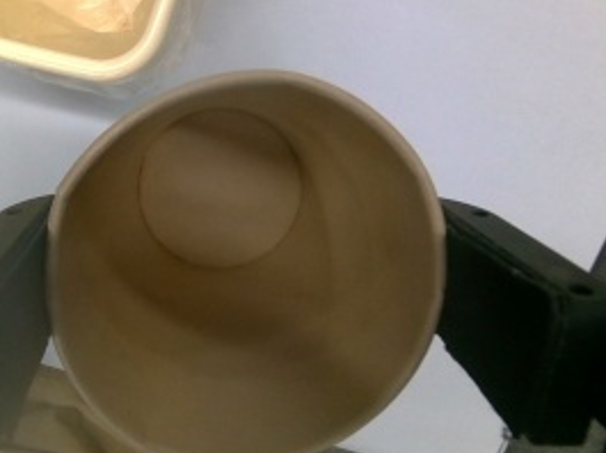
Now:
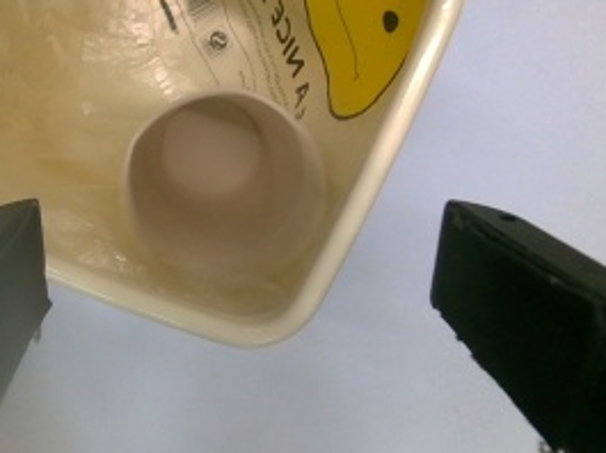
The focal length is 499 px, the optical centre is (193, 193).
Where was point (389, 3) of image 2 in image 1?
out of view
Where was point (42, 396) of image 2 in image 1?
out of view
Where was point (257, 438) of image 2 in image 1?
hidden
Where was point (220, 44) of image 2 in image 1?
out of view
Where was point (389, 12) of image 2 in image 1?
out of view
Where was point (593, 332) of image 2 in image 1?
on the gripper
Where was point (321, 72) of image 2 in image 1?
out of view
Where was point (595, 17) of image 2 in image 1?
out of view
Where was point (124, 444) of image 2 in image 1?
hidden
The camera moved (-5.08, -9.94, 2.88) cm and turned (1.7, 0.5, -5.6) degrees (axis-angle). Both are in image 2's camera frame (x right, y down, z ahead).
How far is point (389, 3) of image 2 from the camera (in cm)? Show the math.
Same point in image 1: out of view, so can't triangulate
Estimated depth: about 17.9 cm
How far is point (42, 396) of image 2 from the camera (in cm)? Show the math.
Same point in image 1: out of view, so can't triangulate
Estimated depth: about 35.0 cm
